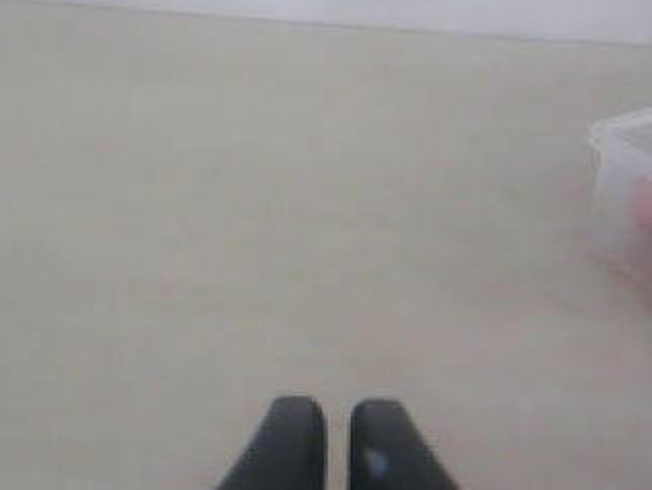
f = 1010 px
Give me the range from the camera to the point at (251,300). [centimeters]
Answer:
42.6 cm
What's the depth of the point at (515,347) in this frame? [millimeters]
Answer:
403 mm
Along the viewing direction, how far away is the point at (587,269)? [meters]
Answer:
0.445 m
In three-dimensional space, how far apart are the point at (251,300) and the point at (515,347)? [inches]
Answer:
4.4 in
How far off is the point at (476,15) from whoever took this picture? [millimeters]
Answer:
677 mm
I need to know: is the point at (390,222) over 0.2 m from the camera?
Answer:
yes
